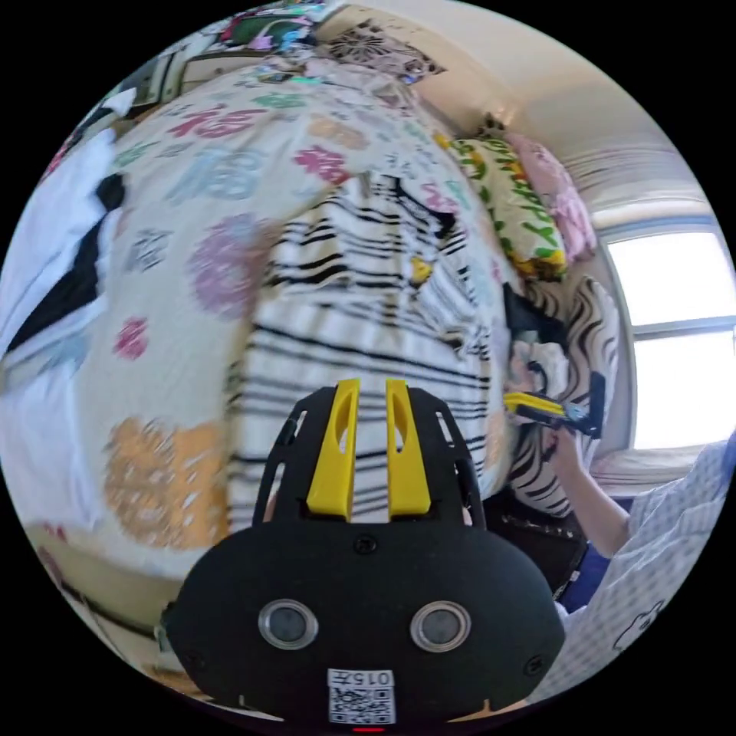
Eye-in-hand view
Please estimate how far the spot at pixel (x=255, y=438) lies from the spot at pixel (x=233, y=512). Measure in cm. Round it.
I'd say 12 centimeters.
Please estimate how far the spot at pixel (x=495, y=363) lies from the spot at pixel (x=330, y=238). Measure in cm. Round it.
I'd say 56 centimeters.
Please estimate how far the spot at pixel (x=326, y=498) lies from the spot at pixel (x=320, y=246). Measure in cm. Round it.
I'd say 35 centimeters.
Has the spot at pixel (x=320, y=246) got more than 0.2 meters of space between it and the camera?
Yes.
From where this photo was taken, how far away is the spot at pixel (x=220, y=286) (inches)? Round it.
9 inches, roughly.
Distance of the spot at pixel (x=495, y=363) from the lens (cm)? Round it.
60 centimeters or so.
